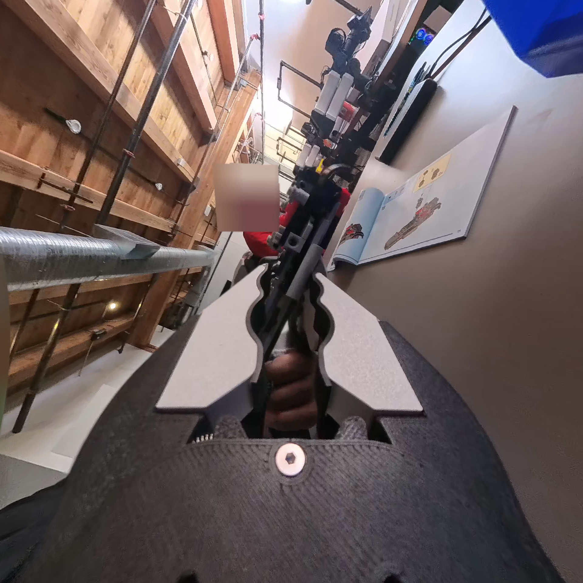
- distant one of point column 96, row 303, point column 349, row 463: point column 96, row 303
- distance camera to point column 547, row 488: 10 centimetres
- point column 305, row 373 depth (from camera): 22 centimetres
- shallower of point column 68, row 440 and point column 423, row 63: point column 423, row 63
